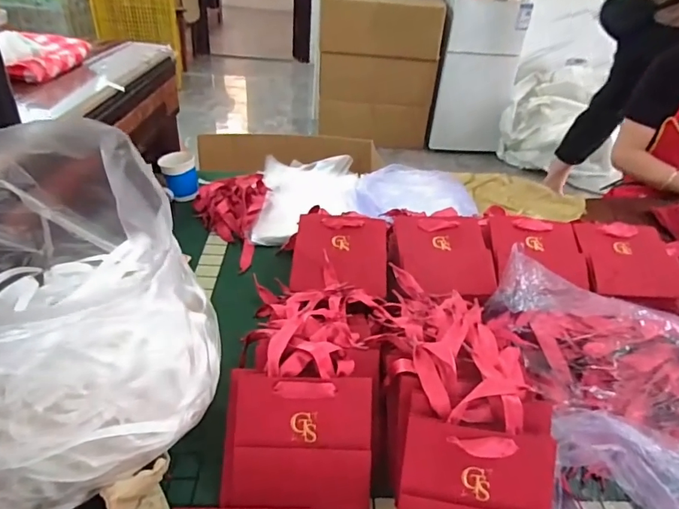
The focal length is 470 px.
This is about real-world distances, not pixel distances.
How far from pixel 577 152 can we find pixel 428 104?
0.781m

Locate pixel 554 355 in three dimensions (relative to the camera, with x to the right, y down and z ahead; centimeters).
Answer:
(27.6, 12.9, 60.4)

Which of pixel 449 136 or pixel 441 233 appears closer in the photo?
pixel 441 233

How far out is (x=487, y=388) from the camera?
461 millimetres

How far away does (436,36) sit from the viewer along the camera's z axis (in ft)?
7.178

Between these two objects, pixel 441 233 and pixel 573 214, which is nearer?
pixel 441 233

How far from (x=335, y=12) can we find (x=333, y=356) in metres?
2.044

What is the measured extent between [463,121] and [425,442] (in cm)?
220.0

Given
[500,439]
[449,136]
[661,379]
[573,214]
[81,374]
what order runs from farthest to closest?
1. [449,136]
2. [573,214]
3. [661,379]
4. [500,439]
5. [81,374]

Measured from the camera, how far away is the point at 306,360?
0.498m

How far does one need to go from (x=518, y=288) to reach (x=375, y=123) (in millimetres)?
1933

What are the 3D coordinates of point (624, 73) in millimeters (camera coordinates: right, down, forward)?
(972, -616, 1610)

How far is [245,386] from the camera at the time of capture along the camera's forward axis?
486mm

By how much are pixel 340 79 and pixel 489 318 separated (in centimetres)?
190.5

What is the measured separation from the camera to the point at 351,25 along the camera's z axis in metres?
2.191

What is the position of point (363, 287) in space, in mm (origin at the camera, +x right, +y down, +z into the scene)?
(36, 49, 693)

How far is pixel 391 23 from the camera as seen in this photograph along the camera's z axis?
2.180 m

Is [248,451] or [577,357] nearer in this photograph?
[248,451]

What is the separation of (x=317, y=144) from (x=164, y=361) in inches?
43.30

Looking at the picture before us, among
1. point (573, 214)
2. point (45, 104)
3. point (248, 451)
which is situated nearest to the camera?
point (248, 451)

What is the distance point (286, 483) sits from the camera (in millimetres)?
483

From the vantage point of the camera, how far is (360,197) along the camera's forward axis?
885 millimetres

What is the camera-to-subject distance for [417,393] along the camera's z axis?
0.471 m
